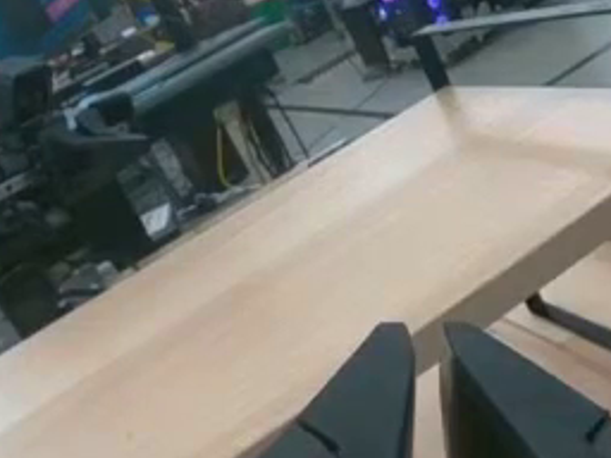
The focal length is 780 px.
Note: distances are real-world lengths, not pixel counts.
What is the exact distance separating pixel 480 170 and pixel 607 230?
6.8cm

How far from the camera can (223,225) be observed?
37.0cm

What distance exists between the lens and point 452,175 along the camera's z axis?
28.4 centimetres

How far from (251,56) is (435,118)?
2.904 feet

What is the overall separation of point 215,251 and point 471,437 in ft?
0.828

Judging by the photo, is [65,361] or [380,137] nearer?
[65,361]

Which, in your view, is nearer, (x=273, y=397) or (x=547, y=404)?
(x=547, y=404)

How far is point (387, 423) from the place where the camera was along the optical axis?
0.074 metres

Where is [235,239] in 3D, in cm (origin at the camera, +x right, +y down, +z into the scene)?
(-3.0, 0.5, 34.2)

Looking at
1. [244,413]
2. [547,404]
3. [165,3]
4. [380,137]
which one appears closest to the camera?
[547,404]

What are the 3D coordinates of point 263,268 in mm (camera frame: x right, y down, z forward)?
(-15, 15, 293)

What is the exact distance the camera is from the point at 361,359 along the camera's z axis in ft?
0.297

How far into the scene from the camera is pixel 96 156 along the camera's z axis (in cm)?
64.8

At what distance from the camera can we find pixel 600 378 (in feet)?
1.212

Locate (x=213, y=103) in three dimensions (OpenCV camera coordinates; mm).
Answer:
(-138, -191, 1188)

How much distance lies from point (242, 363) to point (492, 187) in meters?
0.101

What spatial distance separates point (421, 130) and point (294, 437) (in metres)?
0.282

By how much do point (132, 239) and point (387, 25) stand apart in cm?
352.3

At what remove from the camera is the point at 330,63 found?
4.297 metres

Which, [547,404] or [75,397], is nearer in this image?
[547,404]

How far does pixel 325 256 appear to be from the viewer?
0.905ft

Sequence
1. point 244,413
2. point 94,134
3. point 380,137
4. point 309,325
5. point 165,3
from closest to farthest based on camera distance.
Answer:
point 244,413 → point 309,325 → point 380,137 → point 94,134 → point 165,3

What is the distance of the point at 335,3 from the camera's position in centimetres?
423.5
